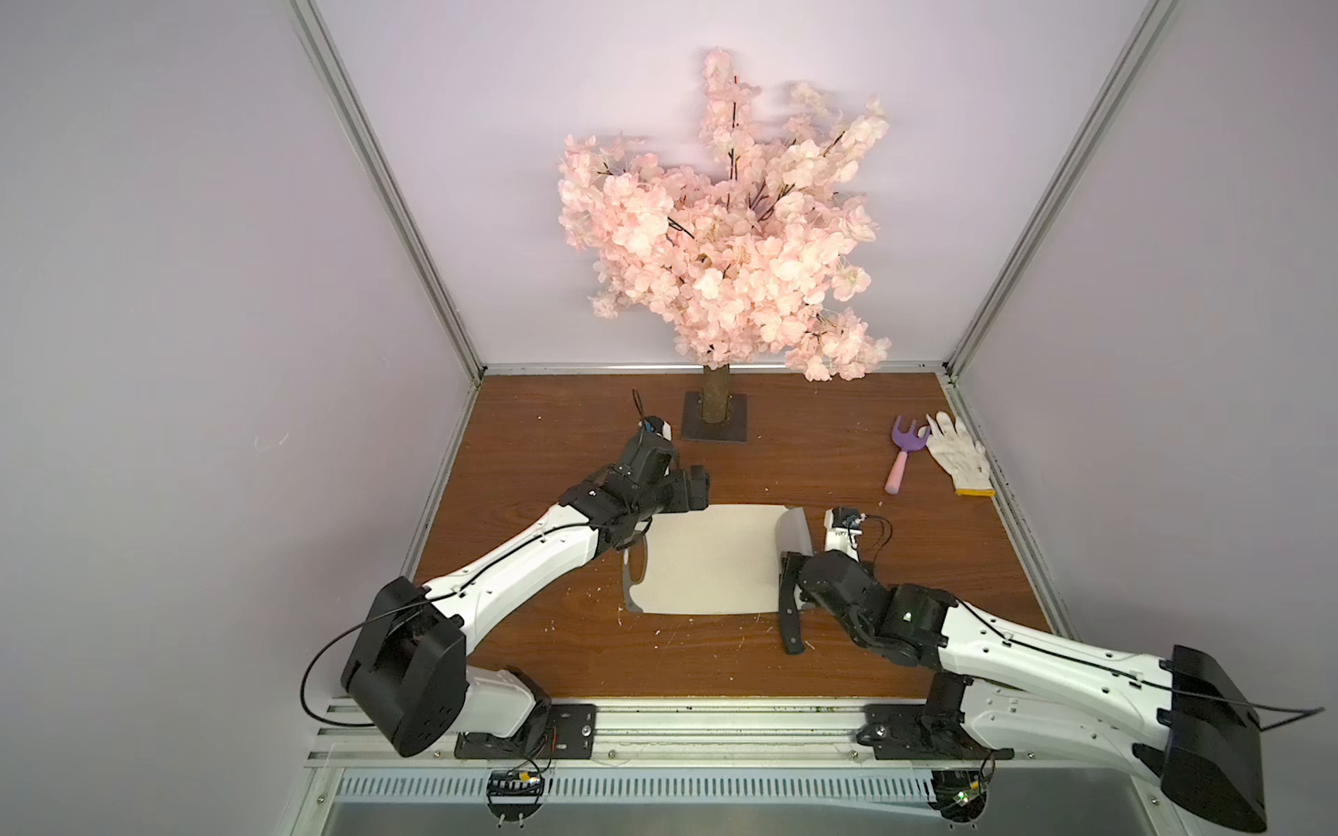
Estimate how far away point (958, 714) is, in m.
0.631
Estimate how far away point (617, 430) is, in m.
1.127
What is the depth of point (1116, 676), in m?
0.450
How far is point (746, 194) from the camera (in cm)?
80.7
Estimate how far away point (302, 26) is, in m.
0.713
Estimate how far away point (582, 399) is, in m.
1.180
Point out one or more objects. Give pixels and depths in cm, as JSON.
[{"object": "pink cherry blossom tree", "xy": [750, 251], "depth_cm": 65.9}, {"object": "dark metal tree base plate", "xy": [694, 425], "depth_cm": 112.5}, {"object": "aluminium front rail", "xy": [624, 733], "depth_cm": 76.2}, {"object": "purple pink garden fork", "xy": [910, 440], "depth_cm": 107.5}, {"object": "white work glove yellow cuff", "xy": [967, 462], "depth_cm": 105.4}]
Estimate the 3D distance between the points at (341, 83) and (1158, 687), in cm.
123.9
